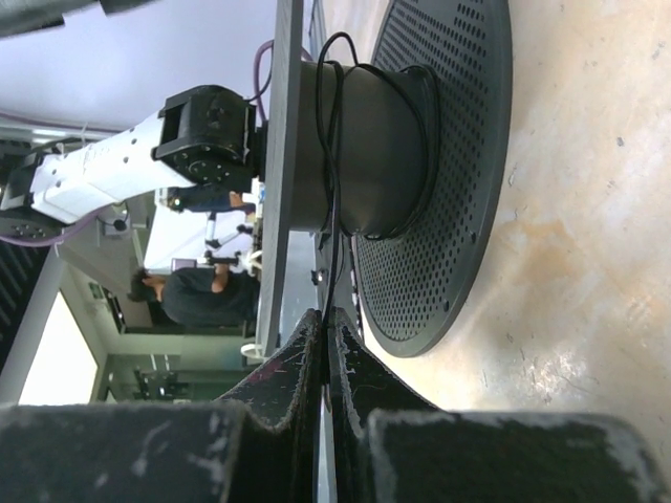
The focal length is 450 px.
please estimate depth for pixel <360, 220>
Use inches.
Depth: 8.1 in.
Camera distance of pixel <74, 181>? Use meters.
The depth is 0.479 m.
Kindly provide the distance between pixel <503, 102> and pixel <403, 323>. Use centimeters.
The distance is about 11.0 cm.
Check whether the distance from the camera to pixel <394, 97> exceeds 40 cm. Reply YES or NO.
NO
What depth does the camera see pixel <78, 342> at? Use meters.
4.062 m from the camera.
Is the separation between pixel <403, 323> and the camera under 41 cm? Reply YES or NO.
YES
